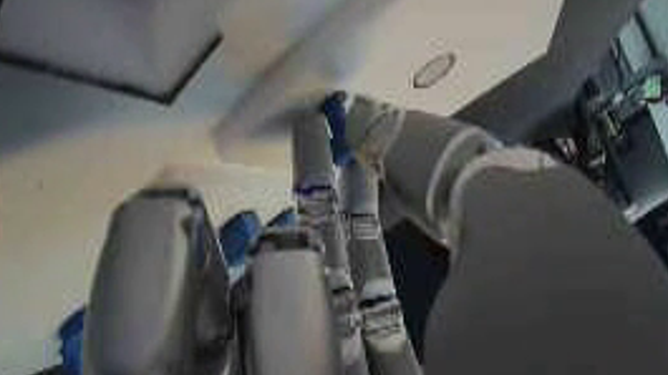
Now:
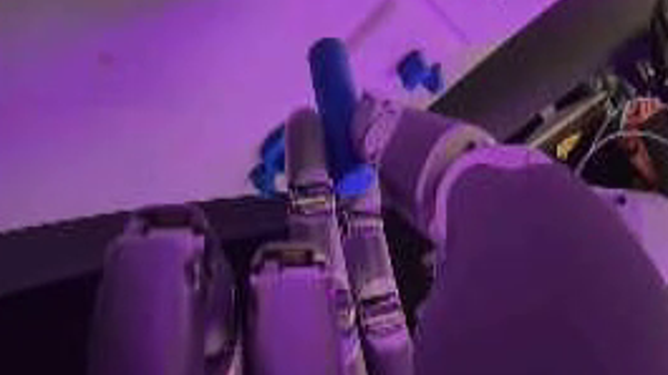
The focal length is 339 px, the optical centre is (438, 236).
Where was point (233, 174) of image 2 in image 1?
[44, 356]
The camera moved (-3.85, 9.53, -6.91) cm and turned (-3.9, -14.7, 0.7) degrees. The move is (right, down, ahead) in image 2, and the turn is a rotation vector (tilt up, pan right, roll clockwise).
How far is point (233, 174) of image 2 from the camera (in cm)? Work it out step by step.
In image 1: (44, 356)
Lens distortion: too large to triangulate
Depth ≈ 25.3 cm
